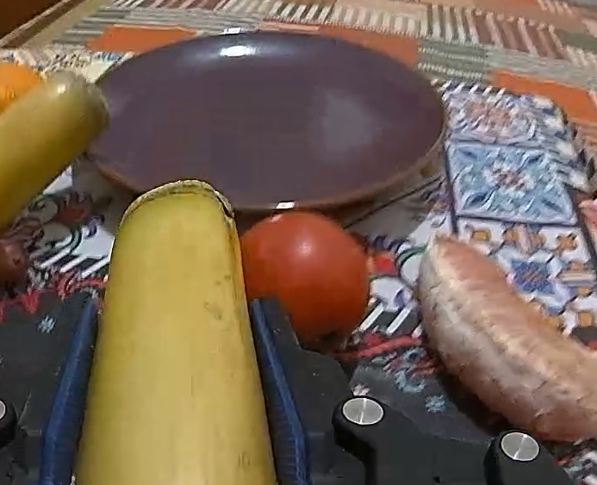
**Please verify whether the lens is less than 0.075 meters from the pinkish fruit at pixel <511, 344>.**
No

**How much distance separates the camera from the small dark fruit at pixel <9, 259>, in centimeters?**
18.6 centimeters

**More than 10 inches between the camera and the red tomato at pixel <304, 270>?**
No

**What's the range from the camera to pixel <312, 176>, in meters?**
0.239 meters

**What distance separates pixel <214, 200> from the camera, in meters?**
0.142 meters

